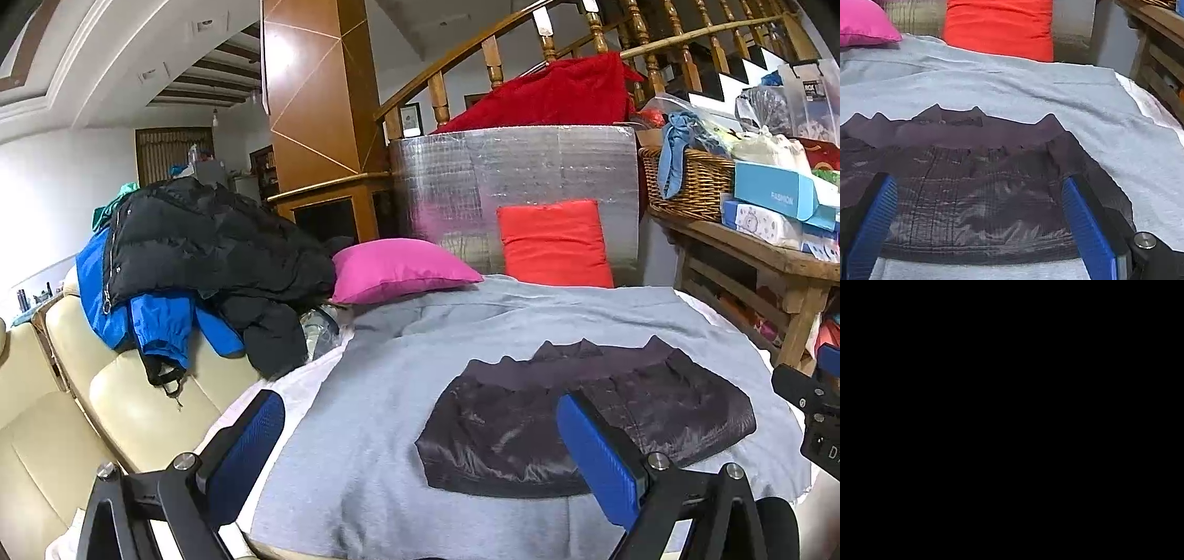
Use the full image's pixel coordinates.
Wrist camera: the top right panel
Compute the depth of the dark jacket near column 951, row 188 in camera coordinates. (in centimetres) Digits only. 42
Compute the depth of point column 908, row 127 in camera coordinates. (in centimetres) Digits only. 56
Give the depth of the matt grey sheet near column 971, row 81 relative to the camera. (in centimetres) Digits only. 82
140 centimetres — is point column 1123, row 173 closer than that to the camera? Yes.
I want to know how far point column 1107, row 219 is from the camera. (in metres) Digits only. 0.09
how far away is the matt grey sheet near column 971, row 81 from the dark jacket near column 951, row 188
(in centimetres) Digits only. 46
